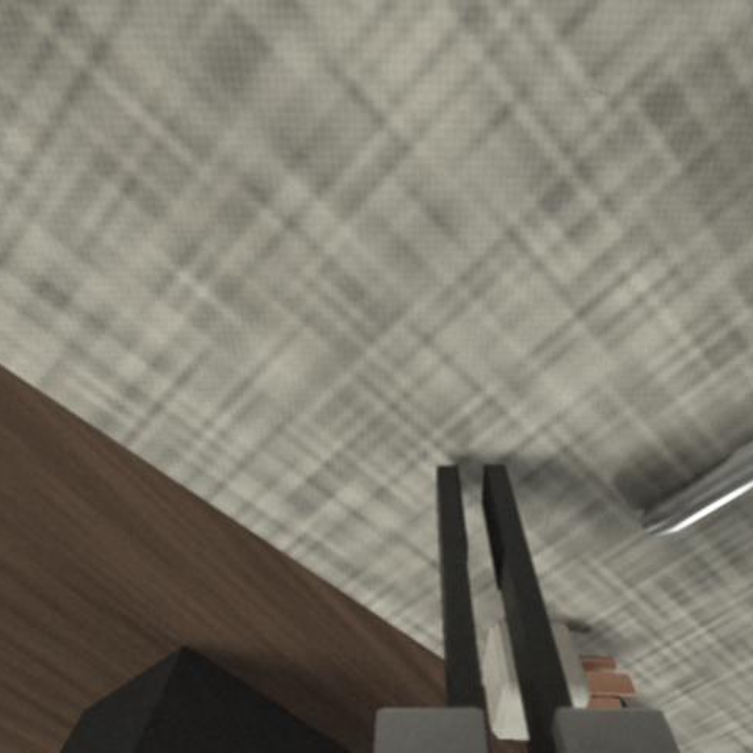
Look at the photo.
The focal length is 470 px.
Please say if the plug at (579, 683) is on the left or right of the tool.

I'm going with right.

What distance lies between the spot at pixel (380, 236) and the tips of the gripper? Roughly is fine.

Distance is 3 inches.

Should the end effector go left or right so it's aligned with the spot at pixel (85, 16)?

Left for the spot at pixel (85, 16).

